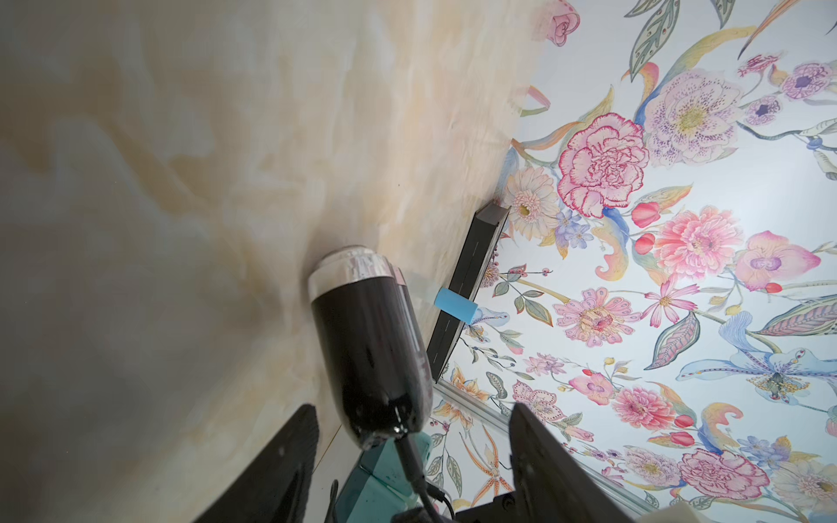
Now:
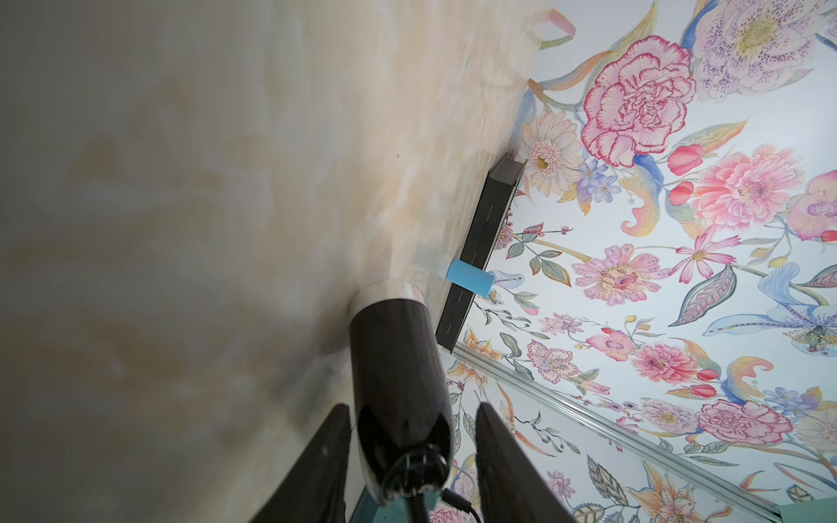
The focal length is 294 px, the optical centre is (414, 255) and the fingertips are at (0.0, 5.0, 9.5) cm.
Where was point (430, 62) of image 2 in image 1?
[425, 125]
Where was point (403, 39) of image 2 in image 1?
[407, 111]
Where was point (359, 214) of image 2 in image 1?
[371, 221]
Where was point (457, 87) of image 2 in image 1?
[445, 141]
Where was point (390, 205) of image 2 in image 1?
[391, 221]
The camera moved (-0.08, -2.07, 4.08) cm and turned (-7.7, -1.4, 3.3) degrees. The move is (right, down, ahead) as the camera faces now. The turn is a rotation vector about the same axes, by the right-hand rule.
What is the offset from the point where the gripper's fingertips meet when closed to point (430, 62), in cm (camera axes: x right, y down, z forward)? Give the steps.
In image 1: (425, 125)
Lens distortion: small
With the camera's turn undone = (425, 125) rotated by (7.7, 1.4, -3.3) degrees = (424, 74)
Shift in y = 74 − 62 = 12 px
Pixels from centre = 74 − 255 = -181 px
Depth = (focal length × move down − pixels from centre × move ahead) / shift = (294 × (-2.07) − (-181) × 4.08) / 12 = (-608.58 − (-738.48)) / 12 = 129.9 / 12 = 10.8 cm
Right of the camera ≈ 0.6 cm
Down from the camera ≈ -6.6 cm
Offset = (right, down, depth) − fingertips = (0.6, -6.6, 10.8) − (0.0, 5.0, 9.5) = (0.6, -11.6, 1.3) cm
Between the fingers? no
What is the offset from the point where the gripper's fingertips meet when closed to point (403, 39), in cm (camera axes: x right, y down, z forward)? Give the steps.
In image 1: (407, 111)
Lens distortion: small, but non-square pixels can throw off triangulation
Depth ≈ 8.8 cm
Right of the camera ≈ -0.3 cm
Down from the camera ≈ -6.1 cm
Offset = (right, down, depth) − fingertips = (-0.3, -6.1, 8.8) − (0.0, 5.0, 9.5) = (-0.3, -11.1, -0.7) cm
Between the fingers? no
